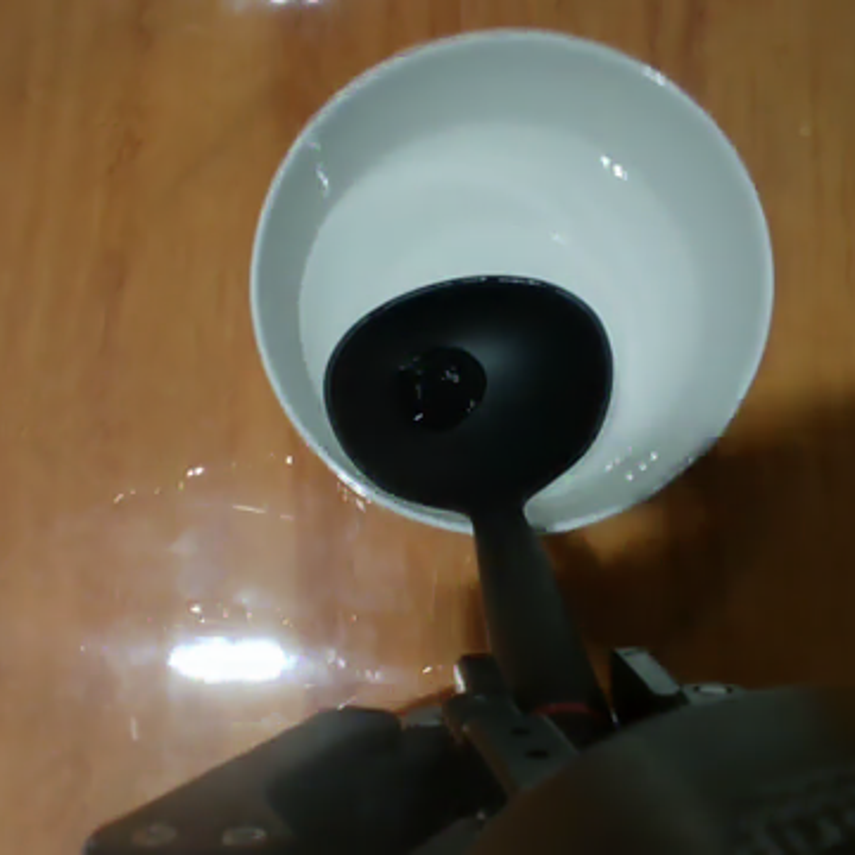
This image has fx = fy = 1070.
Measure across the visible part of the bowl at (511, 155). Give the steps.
Physical size ≈ 17.9 cm
Opposite edges: (252, 281), (770, 281)
Apparent size = 770 − 252 = 518 px
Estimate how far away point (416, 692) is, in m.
0.43
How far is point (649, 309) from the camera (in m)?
0.43
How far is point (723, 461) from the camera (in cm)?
44.2
